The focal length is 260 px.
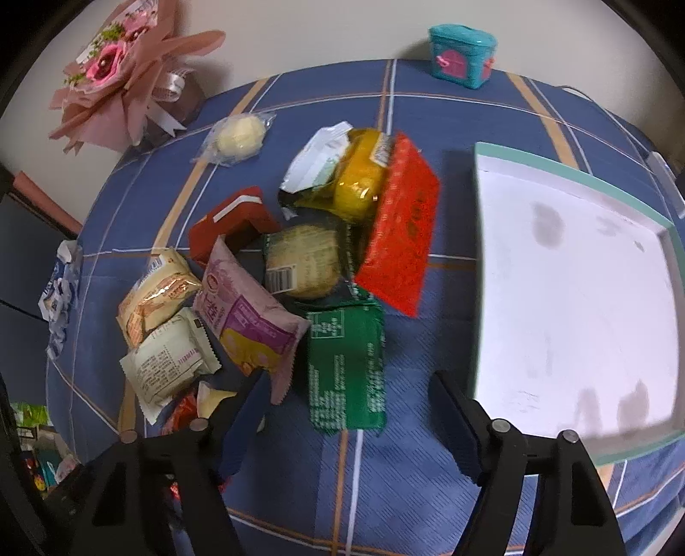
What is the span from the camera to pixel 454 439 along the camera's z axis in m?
0.077

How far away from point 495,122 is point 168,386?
1.309 ft

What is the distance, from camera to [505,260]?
0.531ft

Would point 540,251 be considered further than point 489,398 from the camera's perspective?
Yes

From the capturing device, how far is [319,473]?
143mm

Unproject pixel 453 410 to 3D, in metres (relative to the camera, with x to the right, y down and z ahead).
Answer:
(0.037, 0.038, 0.080)

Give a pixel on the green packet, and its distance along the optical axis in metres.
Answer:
[347, 364], 0.138 metres

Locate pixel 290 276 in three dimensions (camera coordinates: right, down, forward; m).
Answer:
(-0.036, -0.016, 0.168)

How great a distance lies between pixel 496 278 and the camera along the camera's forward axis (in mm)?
159

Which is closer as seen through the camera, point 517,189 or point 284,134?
point 517,189

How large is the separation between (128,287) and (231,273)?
0.198m

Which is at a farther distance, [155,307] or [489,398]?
[155,307]

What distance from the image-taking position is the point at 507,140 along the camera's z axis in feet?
0.643

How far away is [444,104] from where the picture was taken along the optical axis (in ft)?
0.743

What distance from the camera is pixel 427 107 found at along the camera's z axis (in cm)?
22.7

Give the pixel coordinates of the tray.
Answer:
(573, 174)

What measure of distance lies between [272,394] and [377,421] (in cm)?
7.0

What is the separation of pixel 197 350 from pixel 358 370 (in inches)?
4.84

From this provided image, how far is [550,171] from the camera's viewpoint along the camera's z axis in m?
0.157
